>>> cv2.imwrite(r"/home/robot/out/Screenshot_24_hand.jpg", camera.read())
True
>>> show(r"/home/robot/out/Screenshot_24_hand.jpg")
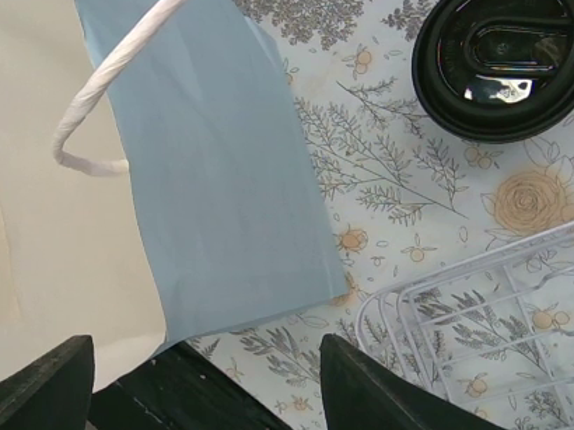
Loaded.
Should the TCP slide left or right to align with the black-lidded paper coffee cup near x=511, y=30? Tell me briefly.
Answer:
Confirmed: right.
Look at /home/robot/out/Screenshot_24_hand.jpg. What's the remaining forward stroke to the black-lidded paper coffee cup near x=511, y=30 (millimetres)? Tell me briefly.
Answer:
186 millimetres forward.
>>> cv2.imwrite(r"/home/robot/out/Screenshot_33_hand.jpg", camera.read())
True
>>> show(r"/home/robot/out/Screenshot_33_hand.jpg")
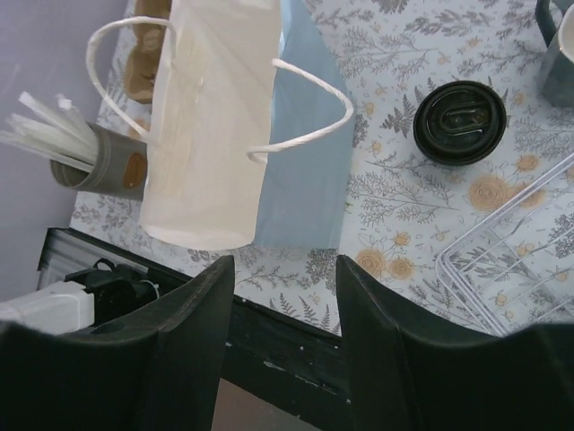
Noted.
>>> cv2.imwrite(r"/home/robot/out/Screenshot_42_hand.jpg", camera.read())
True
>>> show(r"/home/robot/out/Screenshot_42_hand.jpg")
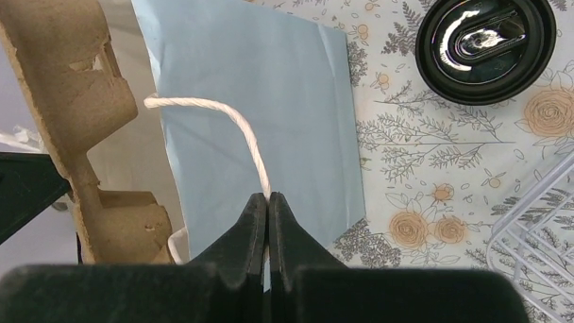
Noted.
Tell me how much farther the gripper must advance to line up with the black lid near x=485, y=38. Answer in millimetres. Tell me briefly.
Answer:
144 millimetres forward.
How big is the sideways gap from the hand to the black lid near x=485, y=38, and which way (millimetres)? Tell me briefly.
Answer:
Roughly 148 millimetres right.
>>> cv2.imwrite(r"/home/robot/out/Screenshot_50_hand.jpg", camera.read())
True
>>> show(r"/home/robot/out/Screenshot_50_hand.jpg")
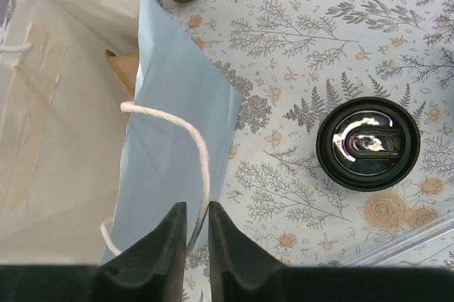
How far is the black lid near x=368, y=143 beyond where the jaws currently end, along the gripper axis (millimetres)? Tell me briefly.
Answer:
130 millimetres from the fingertips.
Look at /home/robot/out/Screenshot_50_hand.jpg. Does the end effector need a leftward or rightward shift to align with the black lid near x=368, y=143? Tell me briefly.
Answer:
It's right for the black lid near x=368, y=143.
